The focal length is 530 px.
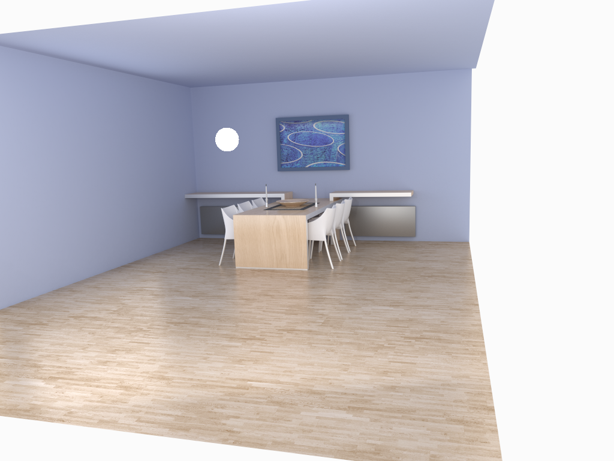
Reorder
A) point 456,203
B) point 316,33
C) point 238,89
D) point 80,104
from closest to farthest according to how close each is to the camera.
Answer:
point 316,33, point 80,104, point 456,203, point 238,89

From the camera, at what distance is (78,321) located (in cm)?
504

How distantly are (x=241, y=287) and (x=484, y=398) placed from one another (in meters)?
3.43

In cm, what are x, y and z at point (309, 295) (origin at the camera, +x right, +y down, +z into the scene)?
(3, 69, 571)

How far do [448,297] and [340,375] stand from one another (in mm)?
2198

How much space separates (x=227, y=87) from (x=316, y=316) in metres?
5.60

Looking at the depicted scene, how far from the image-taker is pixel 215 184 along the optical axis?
9590mm

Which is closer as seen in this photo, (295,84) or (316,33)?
(316,33)

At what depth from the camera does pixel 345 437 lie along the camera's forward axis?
2862mm

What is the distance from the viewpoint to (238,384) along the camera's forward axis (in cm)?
356

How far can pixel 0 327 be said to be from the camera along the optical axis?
4929 millimetres

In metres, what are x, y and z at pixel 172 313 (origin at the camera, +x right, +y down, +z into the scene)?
(-1.32, 0.81, 5.21)

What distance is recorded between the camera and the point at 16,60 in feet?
18.7

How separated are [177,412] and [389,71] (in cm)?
642

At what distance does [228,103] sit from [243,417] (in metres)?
7.08

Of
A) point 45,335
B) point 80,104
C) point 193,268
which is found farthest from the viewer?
point 193,268

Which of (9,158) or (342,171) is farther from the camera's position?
(342,171)

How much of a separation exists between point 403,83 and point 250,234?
360 cm

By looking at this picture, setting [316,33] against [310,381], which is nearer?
[310,381]

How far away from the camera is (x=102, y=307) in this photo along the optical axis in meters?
5.47

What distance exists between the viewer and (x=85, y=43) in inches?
217

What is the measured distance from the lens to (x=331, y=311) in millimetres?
5112

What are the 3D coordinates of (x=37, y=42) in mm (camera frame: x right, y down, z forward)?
(-2740, -1905, 5405)
